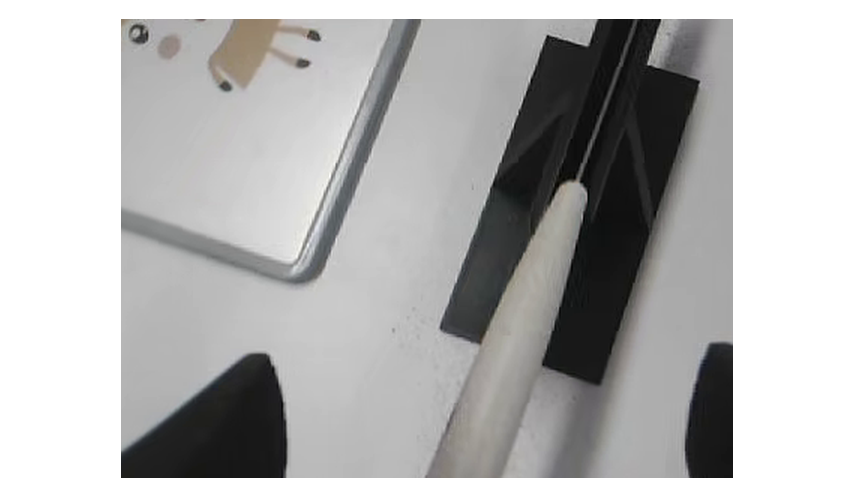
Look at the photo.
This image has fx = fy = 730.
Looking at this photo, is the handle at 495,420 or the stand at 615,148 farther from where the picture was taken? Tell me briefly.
That's the stand.
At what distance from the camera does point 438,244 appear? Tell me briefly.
Maybe 13.7 inches.
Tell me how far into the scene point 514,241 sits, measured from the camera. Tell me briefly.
Somewhere near 13.3 inches.
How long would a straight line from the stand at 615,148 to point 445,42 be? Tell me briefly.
roughly 6.7 inches
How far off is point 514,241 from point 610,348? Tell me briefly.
Around 2.6 inches, point to point.
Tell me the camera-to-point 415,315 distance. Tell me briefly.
About 13.5 inches.
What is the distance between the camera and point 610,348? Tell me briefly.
12.8 inches from the camera.
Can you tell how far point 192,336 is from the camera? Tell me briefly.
13.9 inches from the camera.
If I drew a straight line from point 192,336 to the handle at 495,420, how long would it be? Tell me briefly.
About 8.2 inches.
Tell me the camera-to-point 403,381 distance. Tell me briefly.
That's 13.3 inches.
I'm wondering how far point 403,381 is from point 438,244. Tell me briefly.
About 2.6 inches, straight-line.
